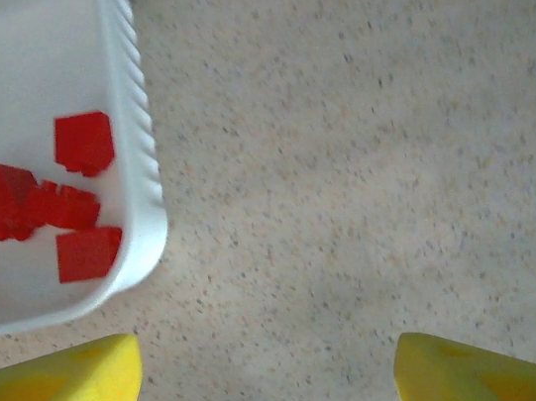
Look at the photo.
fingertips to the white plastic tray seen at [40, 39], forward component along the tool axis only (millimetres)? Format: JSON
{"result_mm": 240}
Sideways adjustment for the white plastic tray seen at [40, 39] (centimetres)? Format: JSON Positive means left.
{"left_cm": 16.5}
